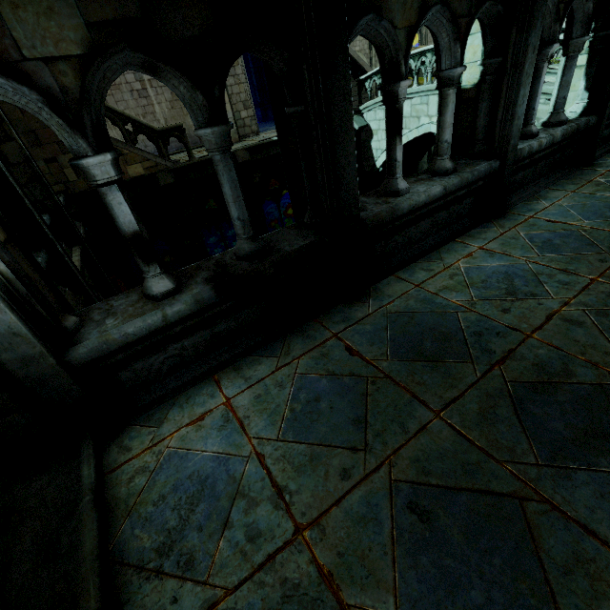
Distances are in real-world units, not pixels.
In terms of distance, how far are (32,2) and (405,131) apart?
14.5 m

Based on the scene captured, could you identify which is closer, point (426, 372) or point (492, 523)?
point (492, 523)

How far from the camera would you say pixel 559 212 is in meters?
4.97

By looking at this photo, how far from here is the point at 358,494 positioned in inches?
84.3

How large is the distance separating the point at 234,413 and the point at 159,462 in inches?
28.3

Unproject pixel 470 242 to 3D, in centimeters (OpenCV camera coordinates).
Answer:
(254, -96, 468)

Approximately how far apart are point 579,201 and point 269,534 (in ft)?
21.8

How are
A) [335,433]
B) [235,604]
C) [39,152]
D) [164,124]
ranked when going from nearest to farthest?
[235,604] < [335,433] < [39,152] < [164,124]

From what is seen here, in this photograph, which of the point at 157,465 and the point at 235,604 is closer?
the point at 235,604

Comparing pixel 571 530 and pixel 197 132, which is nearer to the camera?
pixel 571 530

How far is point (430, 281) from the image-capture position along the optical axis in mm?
4043

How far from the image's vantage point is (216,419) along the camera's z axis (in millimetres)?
2857

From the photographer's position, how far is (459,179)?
430cm

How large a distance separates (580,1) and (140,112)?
16555 millimetres

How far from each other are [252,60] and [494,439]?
25406 mm

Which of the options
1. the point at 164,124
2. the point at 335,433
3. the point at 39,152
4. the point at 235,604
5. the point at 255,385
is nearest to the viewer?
the point at 235,604

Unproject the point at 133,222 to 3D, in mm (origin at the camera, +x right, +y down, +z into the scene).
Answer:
(-1444, -696, 2574)

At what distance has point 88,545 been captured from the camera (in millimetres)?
2012

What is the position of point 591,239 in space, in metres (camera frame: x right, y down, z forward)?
(3.92, -0.89, 4.18)

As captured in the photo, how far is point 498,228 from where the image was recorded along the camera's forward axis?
4.89 meters

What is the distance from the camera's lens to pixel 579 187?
561 cm

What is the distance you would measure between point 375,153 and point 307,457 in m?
16.3

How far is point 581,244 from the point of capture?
4.12m
